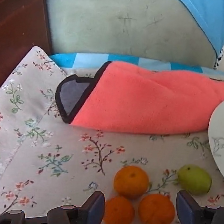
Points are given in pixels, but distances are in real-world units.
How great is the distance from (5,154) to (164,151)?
191 mm

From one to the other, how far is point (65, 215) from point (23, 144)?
21.8 centimetres

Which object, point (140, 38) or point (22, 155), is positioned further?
point (140, 38)

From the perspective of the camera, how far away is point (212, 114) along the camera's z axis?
0.290 meters

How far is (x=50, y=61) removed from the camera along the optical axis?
0.384m

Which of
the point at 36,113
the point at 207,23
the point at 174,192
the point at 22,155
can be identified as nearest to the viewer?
the point at 174,192

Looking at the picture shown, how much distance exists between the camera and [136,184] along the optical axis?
21.8cm

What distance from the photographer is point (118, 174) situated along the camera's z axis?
0.746 feet

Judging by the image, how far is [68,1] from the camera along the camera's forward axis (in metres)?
0.401

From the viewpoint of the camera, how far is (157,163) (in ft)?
0.855

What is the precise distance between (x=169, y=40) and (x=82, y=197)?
0.985 ft

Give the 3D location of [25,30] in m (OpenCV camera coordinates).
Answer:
(-0.138, -0.129, 0.352)

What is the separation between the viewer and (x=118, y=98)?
11.66 inches

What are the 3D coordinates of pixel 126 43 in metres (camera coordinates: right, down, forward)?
(0.024, -0.125, 0.431)

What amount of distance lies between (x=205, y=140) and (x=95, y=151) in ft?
0.438

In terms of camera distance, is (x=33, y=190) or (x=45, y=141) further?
(x=45, y=141)

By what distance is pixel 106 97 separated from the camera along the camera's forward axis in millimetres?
293

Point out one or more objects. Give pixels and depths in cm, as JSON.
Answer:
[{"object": "folded pink towel", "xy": [158, 107], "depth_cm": 29.1}, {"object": "green fruit", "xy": [194, 179], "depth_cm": 22.1}]
